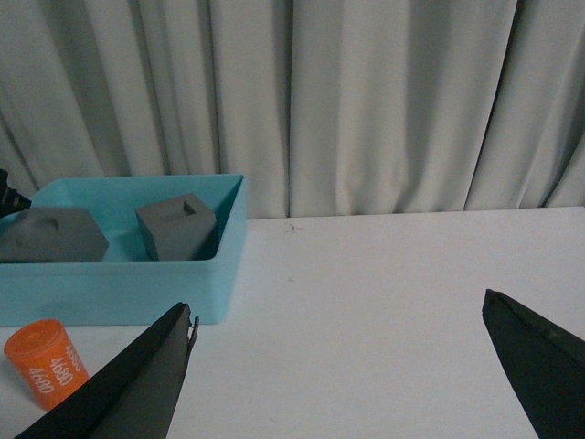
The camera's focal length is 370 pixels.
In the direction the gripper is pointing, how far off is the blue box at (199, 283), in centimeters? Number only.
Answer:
23.7
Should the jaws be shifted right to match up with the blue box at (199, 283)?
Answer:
No.
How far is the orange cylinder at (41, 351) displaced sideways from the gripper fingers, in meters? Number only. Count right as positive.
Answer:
-0.230
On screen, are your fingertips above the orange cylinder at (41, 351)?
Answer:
Yes.
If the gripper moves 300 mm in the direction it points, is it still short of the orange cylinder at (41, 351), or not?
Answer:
No.
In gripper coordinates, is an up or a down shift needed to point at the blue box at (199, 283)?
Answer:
down
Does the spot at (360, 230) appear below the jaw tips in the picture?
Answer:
No.
